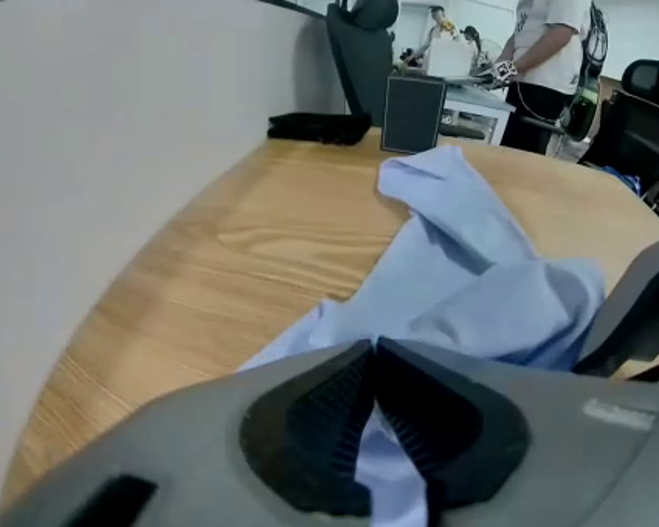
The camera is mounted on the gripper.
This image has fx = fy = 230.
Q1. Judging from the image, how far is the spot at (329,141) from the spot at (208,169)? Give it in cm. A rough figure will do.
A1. 19 centimetres

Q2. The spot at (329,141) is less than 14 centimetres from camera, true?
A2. nope

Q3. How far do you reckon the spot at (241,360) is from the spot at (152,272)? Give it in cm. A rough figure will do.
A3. 12 centimetres

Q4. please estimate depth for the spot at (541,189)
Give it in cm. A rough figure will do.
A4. 25 centimetres

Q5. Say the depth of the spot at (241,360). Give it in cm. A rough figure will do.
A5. 15 centimetres

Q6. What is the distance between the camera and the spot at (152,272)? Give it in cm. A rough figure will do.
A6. 19 centimetres

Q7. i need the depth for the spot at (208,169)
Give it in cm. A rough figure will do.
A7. 29 centimetres

